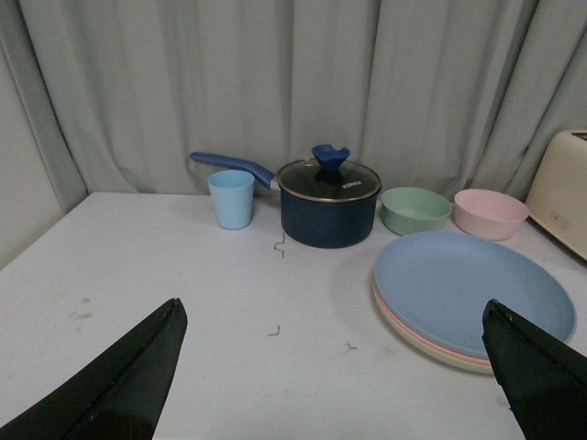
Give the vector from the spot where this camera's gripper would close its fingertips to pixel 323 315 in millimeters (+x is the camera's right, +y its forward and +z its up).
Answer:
(28, 351, -90)

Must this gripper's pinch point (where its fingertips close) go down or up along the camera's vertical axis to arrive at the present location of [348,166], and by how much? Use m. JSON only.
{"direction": "up", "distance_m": 0.120}

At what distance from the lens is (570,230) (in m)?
0.575

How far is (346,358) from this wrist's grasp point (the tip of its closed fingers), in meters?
0.325

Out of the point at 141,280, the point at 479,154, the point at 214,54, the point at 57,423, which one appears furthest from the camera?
the point at 479,154

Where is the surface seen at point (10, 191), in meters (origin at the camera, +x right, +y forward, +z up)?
(-0.427, 0.548, 0.052)

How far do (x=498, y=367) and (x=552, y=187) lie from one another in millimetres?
652

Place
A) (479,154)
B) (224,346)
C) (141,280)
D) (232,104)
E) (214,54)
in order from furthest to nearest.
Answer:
(479,154) > (232,104) > (214,54) > (141,280) > (224,346)

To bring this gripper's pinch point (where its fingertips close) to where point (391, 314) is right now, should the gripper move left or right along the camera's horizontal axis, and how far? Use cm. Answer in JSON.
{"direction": "right", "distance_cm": 10.2}

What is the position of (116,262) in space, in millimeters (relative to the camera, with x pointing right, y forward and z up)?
(-263, 543, -56)

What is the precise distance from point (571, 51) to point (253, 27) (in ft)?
1.585

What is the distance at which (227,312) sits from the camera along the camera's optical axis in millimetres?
455

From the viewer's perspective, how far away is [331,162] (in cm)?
56.2

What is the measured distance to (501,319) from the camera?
92mm

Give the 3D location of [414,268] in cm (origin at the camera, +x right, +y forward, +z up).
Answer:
(17.1, 51.7, -6.0)

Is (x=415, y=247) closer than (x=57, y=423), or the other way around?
(x=57, y=423)

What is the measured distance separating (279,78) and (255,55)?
0.164ft

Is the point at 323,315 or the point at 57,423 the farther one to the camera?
the point at 323,315

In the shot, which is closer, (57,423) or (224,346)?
(57,423)

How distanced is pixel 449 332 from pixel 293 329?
183 millimetres

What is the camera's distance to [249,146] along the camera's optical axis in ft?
2.145

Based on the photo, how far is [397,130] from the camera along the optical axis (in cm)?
62.6

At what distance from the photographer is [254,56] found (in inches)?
22.33

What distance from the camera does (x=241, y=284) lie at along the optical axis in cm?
50.2

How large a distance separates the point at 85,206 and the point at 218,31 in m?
0.402

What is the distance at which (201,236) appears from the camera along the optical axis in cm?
60.5

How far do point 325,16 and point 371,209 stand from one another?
0.292 m
